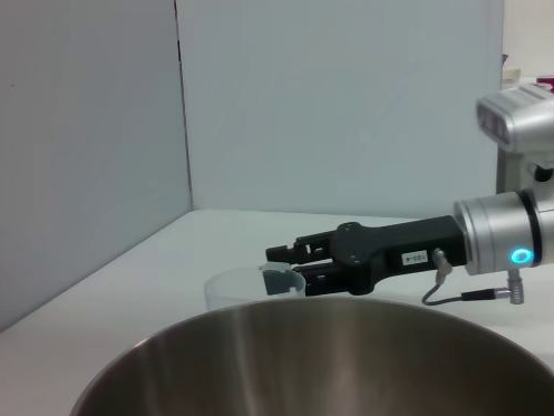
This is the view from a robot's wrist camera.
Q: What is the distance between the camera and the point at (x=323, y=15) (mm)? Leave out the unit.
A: 813
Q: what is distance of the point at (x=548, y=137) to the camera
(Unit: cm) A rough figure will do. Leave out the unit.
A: 44
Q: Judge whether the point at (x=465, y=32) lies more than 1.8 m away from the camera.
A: no
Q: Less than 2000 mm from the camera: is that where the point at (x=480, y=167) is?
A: yes
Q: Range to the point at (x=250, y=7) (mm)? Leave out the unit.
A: 834
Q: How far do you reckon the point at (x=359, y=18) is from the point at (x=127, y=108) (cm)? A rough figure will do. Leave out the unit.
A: 29
